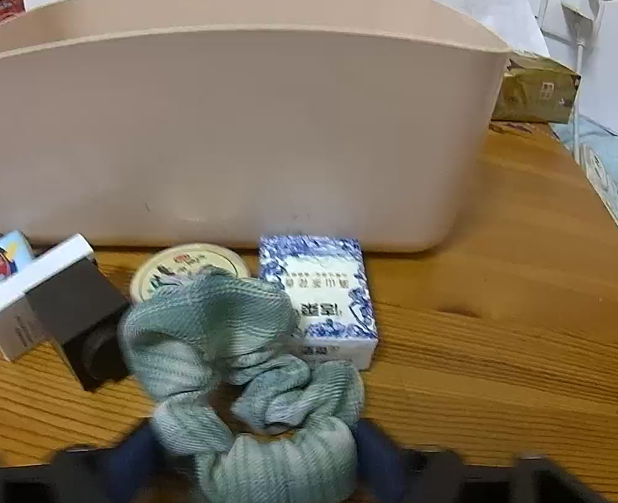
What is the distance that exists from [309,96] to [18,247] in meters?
0.156

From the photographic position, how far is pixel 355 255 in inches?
8.08

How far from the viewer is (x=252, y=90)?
164 millimetres

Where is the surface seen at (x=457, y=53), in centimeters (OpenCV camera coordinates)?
(5.7, -7.6, 15.6)

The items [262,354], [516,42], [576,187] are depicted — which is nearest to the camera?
[262,354]

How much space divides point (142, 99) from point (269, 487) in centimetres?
14.6

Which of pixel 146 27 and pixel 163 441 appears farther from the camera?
pixel 146 27

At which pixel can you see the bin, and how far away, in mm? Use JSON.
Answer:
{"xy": [205, 135], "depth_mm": 177}

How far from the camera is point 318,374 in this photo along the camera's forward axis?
14.8cm

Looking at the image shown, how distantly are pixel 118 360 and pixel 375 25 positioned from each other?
0.299 m

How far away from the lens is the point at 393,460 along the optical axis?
97mm

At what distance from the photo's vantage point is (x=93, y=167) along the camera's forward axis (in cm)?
18.5

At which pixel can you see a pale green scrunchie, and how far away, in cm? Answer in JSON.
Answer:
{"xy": [180, 350], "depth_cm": 12.2}

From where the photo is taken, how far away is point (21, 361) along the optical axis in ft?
0.558

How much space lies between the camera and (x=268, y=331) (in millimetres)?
138

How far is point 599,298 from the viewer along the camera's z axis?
0.234m

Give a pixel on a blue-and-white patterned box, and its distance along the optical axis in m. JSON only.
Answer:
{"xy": [318, 288], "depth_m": 0.185}

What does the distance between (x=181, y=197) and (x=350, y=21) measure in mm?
217

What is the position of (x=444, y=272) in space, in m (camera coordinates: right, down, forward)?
(0.072, 0.010, 0.235)

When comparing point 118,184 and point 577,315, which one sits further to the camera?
point 577,315
